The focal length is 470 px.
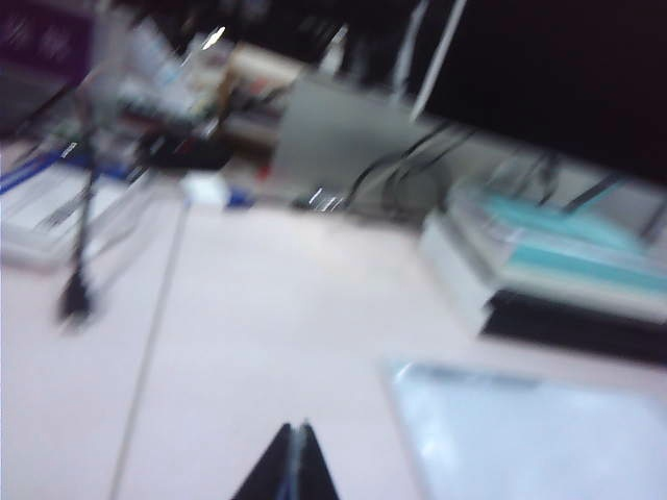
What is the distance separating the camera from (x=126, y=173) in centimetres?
52.3

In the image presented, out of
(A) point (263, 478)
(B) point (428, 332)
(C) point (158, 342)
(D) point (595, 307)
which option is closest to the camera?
(A) point (263, 478)

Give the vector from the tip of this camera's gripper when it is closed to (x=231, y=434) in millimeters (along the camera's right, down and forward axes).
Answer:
(-60, 77, 203)

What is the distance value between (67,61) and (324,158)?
32.0 cm

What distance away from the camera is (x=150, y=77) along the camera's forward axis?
64.9cm

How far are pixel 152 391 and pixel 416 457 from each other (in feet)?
0.60

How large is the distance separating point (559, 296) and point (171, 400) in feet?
1.41

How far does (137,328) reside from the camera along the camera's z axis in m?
0.35

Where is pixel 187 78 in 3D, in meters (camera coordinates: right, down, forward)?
(-0.221, -0.246, 0.676)

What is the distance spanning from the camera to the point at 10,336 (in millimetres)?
309

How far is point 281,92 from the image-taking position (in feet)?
2.16

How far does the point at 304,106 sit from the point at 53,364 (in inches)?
16.88

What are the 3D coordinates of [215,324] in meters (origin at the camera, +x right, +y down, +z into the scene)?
(-0.103, 0.059, 0.384)

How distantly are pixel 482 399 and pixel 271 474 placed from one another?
1.198 ft

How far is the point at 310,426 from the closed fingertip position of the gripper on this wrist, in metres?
0.23

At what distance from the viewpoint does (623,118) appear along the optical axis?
521 mm

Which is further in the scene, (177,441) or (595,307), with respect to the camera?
(595,307)

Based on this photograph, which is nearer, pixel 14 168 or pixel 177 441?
pixel 177 441

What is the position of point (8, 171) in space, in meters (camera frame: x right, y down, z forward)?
(-0.339, -0.081, 0.483)

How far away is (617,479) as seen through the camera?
14.69 inches

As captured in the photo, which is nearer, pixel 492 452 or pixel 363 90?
pixel 492 452

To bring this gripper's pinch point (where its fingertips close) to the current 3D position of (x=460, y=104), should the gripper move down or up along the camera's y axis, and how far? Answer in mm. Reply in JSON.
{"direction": "up", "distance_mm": 185}

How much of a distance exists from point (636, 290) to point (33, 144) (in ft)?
2.38

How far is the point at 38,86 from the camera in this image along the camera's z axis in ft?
1.78

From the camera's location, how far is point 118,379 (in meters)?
0.31

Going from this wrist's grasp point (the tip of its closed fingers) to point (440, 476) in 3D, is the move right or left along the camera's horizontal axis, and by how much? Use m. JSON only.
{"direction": "right", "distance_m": 0.075}

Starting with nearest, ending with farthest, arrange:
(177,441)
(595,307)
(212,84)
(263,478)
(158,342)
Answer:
(263,478), (177,441), (158,342), (595,307), (212,84)
